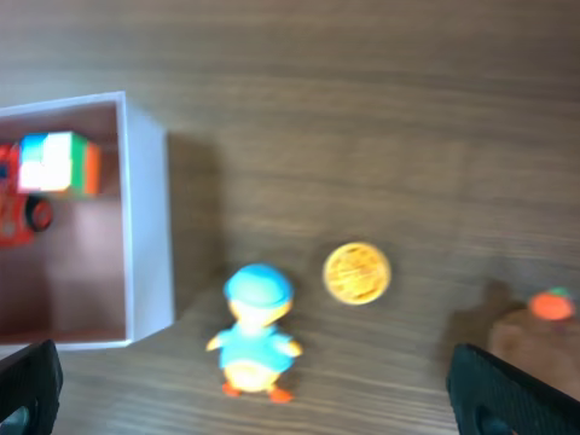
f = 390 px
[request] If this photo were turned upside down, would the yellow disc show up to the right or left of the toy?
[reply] Left.
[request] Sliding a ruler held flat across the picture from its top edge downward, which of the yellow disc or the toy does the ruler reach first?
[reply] The yellow disc.
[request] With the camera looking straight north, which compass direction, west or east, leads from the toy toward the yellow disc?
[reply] East.
